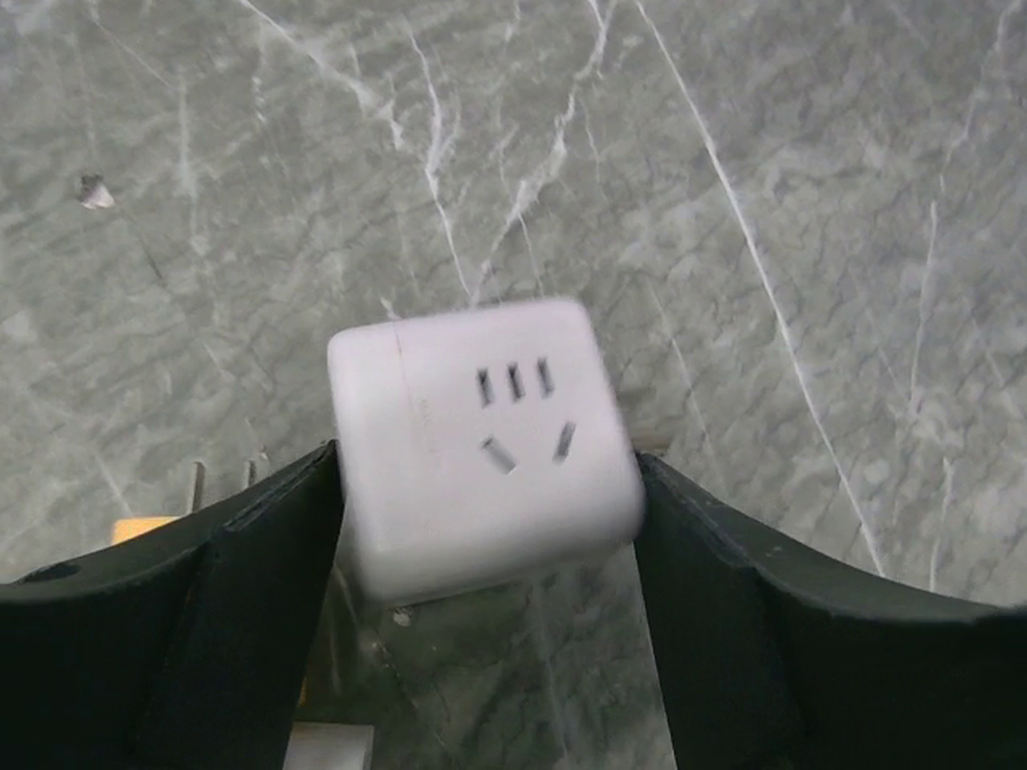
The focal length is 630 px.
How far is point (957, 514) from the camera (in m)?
0.20
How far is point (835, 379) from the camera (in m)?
0.21
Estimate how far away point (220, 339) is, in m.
0.18
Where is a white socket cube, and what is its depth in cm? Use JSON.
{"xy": [474, 433], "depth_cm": 12.4}
